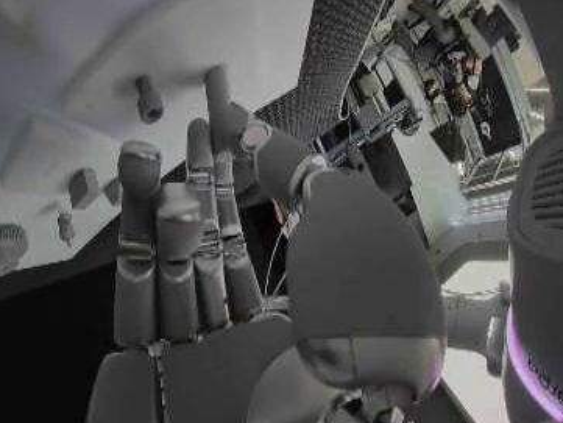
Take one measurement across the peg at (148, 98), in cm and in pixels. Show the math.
True size ≈ 2.3 cm
Endpoints: (146, 75), (152, 124)
Size in pixels = √((152 − 146)² + (124 − 75)²) = 49 px
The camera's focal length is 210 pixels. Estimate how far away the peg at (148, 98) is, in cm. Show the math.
Depth = focal length × true size ÷ size in pixels = 210 × 2.3 ÷ 49 = 9.9 cm
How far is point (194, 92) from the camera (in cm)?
14.0
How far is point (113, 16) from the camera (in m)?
0.062
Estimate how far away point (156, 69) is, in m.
0.099
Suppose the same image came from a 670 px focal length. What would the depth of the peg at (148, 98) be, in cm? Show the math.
Depth = focal length × true size ÷ size in pixels = 670 × 2.3 ÷ 49 = 31.4 cm
